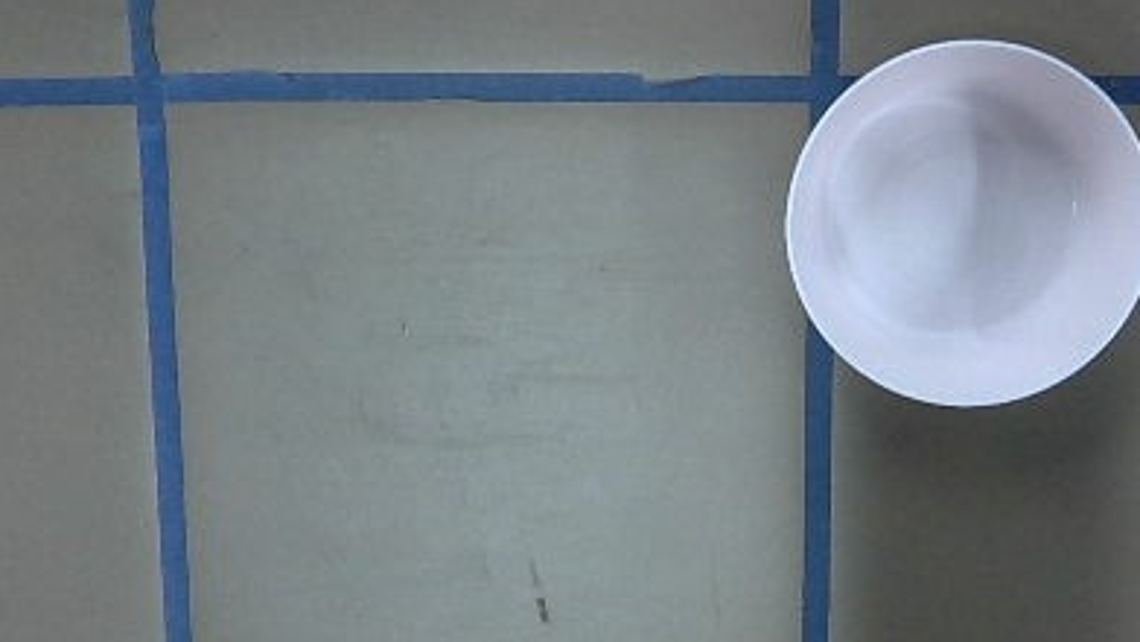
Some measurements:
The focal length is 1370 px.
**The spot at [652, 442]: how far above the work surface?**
0.0 cm.

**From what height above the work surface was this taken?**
47.7 cm.

